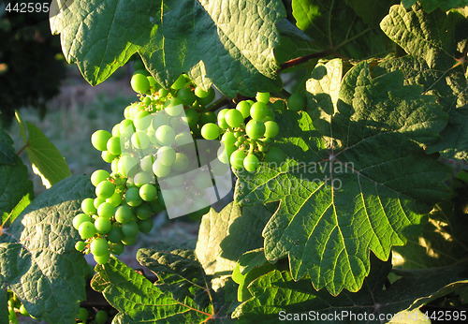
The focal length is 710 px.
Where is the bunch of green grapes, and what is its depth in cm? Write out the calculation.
Position in the image: (140, 164)
Edges: (94, 256), (185, 76)
Size in the image = √((185 - 94)² + (256 - 76)²) = 202 px
True size ≈ 13.7 cm
Distance from the camera = focal length × true size / size in the image = 710 × 13.7 / 202 = 48.2 cm
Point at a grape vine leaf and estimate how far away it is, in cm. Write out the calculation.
Position in the image: (349, 178)
Edges: (291, 272), (411, 86)
Size in the image = √((411 - 291)² + (272 - 86)²) = 221 px
True size ≈ 14.3 cm
Distance from the camera = focal length × true size / size in the image = 710 × 14.3 / 221 = 45.9 cm
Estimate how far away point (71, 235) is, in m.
0.526
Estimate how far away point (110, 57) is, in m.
0.465
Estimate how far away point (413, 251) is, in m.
0.585
